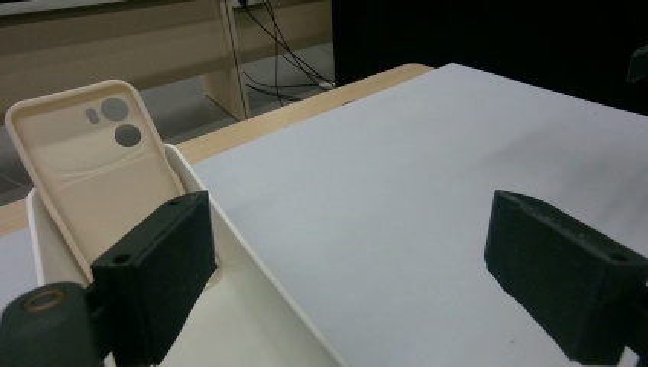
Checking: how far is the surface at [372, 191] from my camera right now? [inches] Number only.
14.2

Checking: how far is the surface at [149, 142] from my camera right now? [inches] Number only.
10.1

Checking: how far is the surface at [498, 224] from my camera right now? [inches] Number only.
3.5

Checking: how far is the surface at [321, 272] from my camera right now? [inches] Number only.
11.0

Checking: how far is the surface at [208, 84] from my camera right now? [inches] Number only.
82.7

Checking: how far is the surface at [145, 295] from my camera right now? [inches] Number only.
2.5

